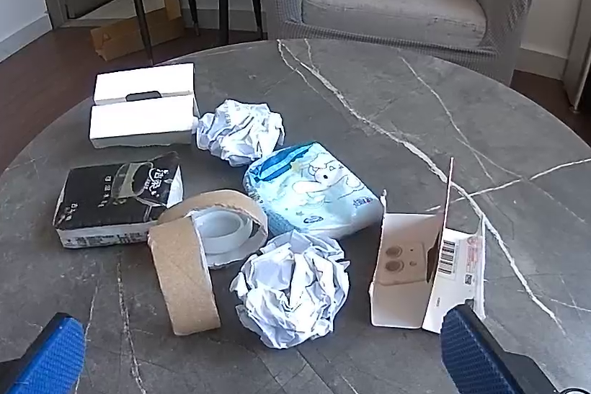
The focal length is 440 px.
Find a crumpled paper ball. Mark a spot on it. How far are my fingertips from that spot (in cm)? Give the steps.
Where the fingertips would meet: at (264, 305), depth ≈ 12.9 cm
Crumpled paper ball: at (293, 291), depth ≈ 18.3 cm
Ahead = object depth - fingertip depth = 18.3 - 12.9 = 5.4 cm
Right of the fingertips ≈ 1.3 cm
Down from the fingertips ≈ 0.9 cm
Distance = √(ahead² + right² + down²) = √(5.4² + 1.3² + 0.9²) = 5.6 cm
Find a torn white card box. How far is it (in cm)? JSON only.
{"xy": [421, 275], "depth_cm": 21.6}
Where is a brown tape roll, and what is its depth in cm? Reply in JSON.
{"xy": [191, 268], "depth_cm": 18.7}
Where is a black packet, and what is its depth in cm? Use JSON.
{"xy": [117, 196], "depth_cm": 25.1}
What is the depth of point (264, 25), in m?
1.76
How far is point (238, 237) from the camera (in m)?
0.24
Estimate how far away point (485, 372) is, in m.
0.08
